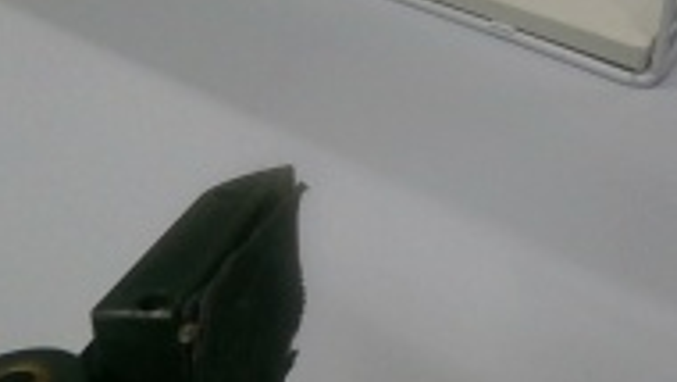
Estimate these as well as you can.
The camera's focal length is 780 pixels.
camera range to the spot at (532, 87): 264 millimetres.
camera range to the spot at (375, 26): 298 millimetres.
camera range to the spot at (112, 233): 246 millimetres.
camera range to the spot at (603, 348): 194 millimetres.
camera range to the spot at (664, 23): 247 millimetres.
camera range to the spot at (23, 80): 302 millimetres.
